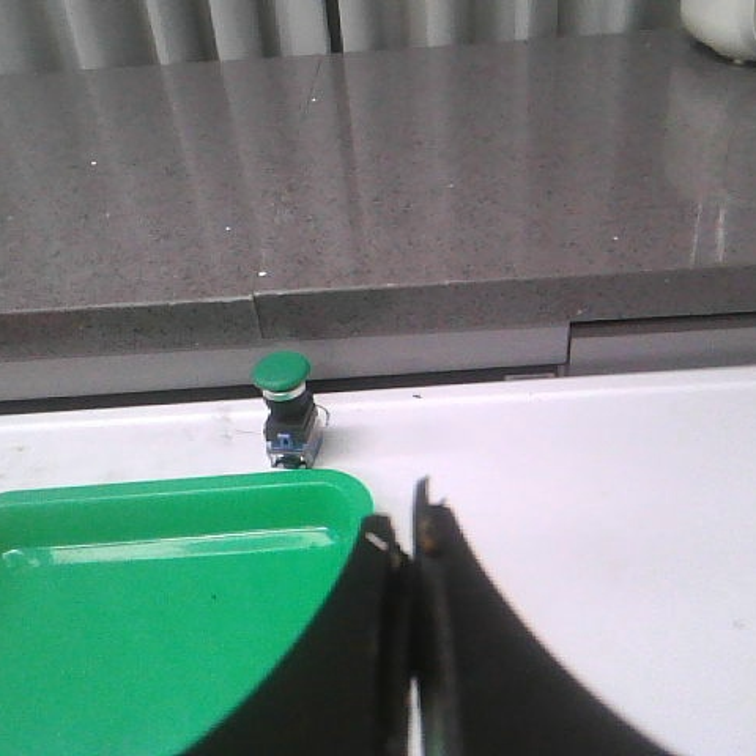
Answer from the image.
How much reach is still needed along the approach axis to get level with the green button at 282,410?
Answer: 35.8 centimeters.
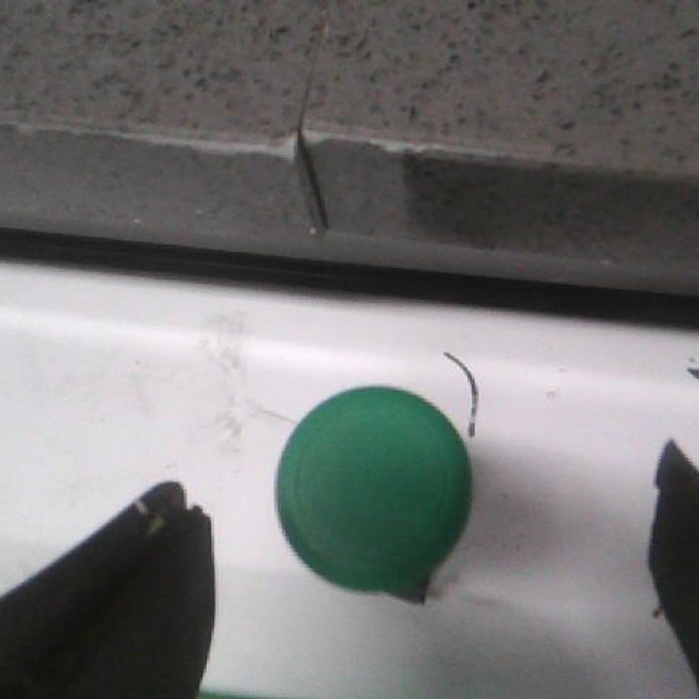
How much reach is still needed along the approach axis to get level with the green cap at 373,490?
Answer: 2.0 centimeters.
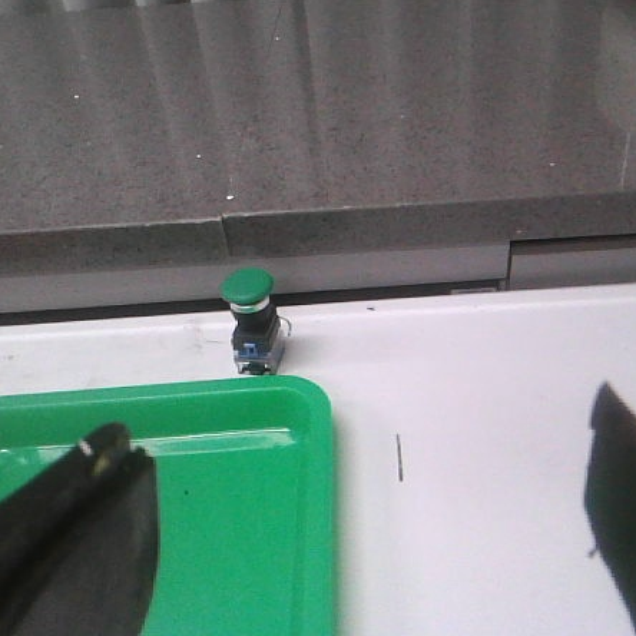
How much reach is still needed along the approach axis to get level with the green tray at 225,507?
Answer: 25.4 centimeters.
